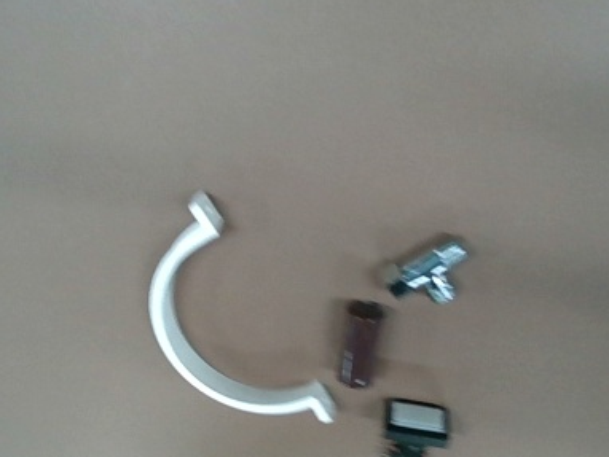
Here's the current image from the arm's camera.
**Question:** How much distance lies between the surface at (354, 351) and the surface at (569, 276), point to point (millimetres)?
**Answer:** 163 millimetres

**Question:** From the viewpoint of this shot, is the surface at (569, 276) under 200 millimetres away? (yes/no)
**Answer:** no

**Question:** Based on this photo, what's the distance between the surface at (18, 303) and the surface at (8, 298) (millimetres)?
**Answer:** 8 millimetres

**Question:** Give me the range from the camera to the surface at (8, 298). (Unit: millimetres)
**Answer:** 502 millimetres

